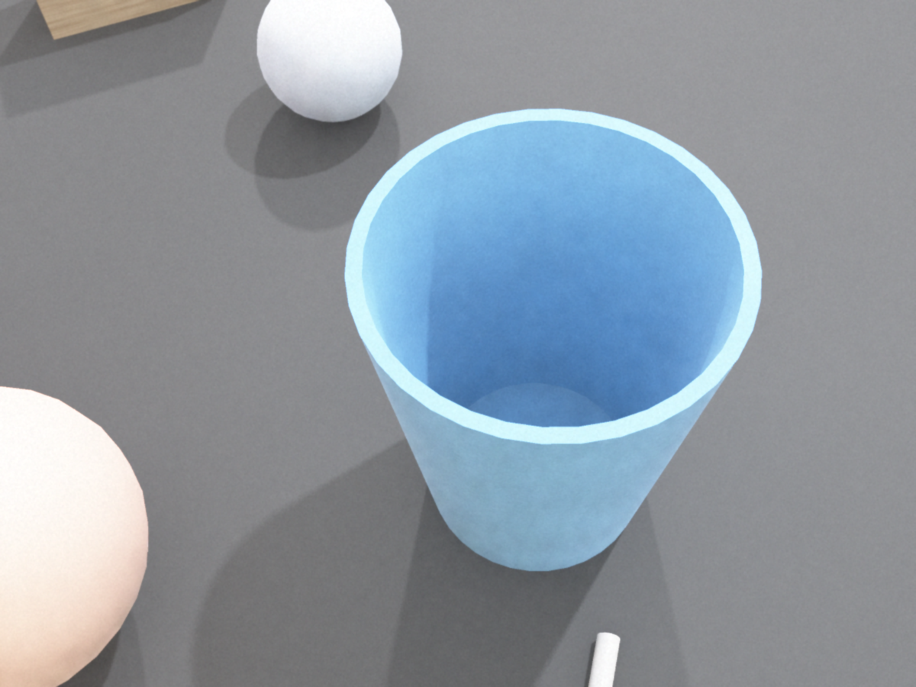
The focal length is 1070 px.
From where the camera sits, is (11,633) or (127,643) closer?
(11,633)

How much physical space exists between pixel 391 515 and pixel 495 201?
3.31 inches

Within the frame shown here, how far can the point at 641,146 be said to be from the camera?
208mm

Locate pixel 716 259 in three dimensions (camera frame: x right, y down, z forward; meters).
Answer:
(0.049, -0.016, 0.203)

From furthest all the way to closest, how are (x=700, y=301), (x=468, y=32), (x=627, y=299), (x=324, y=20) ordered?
(x=468, y=32) → (x=324, y=20) → (x=627, y=299) → (x=700, y=301)

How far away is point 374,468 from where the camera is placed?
26.8 cm

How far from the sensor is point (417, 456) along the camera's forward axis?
22.2 cm

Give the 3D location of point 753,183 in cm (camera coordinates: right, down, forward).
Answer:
(8.7, -4.7, 31.4)

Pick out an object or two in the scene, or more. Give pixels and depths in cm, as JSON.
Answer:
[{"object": "ball", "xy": [329, 55], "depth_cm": 29.9}]

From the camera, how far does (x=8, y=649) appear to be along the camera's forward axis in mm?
199

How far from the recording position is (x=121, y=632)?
0.811 feet

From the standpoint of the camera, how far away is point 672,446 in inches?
7.81

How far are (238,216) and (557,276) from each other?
113mm

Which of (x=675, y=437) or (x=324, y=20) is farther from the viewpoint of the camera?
(x=324, y=20)

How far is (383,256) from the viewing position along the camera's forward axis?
8.13 inches

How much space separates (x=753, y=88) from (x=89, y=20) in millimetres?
218

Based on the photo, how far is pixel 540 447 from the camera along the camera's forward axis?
6.85 inches

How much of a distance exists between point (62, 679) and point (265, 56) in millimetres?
177
